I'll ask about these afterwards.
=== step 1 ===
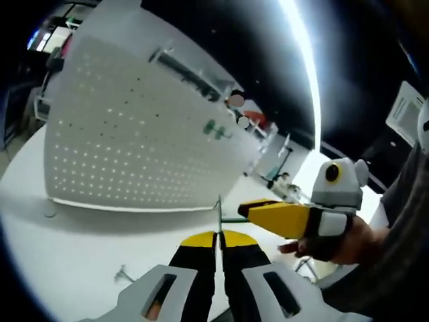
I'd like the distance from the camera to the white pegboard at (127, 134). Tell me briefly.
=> The white pegboard at (127, 134) sits about 254 millimetres away.
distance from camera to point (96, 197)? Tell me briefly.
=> Approximately 258 millimetres.
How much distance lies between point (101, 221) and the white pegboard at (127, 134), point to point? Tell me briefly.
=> Straight line: 228 millimetres.
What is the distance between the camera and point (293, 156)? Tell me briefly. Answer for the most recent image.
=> I'd estimate 4927 millimetres.
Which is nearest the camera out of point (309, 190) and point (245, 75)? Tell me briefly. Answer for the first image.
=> Point (245, 75).
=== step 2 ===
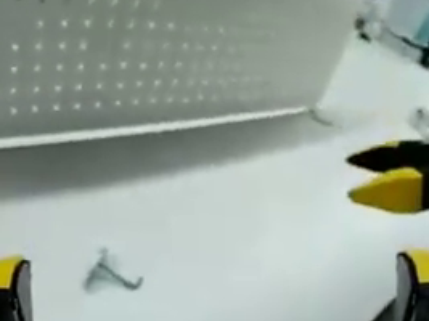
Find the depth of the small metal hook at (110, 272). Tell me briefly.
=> The small metal hook at (110, 272) sits about 281 millimetres away.
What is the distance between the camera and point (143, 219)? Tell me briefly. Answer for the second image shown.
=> Somewhere near 347 millimetres.
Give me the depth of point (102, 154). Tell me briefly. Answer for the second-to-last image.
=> Roughly 233 millimetres.
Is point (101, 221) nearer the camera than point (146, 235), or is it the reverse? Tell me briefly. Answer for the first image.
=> Point (101, 221), I think.
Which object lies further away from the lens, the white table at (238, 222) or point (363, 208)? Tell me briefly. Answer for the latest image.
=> Point (363, 208) lies farther out.
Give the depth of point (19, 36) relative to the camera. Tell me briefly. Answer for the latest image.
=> Point (19, 36) sits about 282 millimetres away.
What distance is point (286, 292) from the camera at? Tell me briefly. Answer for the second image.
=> The depth is 320 millimetres.
